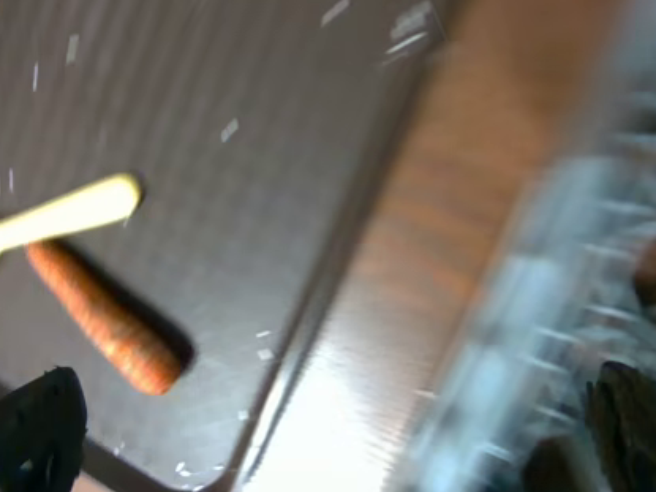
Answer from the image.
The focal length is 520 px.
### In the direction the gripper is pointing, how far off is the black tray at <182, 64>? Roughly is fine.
24 cm.

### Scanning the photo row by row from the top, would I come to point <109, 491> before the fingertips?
No.

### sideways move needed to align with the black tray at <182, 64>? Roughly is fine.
Left 9 cm.

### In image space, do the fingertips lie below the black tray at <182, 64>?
Yes.

